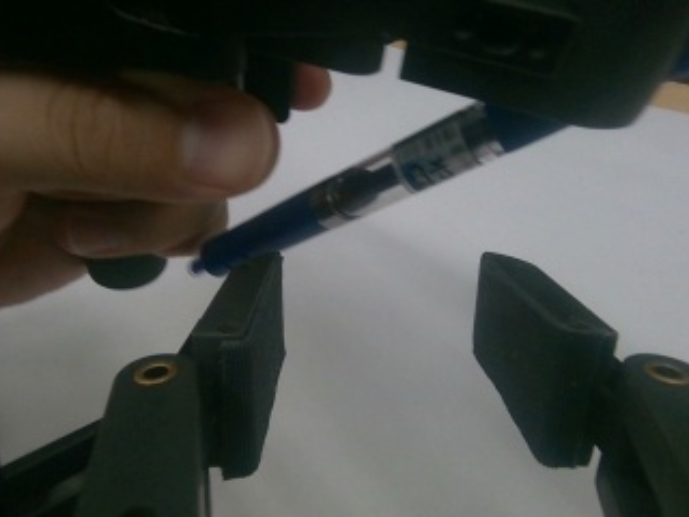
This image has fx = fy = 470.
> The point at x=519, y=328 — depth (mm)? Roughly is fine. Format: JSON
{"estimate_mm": 100}
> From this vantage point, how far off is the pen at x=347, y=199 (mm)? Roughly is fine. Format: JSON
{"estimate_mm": 105}
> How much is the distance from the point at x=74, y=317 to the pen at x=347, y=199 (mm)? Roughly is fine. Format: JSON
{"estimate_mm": 221}
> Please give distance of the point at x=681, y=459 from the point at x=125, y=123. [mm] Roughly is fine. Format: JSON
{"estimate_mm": 86}
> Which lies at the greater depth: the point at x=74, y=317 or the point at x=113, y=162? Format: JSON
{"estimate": "point at x=74, y=317"}
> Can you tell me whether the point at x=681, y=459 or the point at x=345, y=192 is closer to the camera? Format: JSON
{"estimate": "point at x=681, y=459"}
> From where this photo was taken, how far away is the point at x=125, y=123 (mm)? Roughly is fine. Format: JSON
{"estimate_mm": 60}
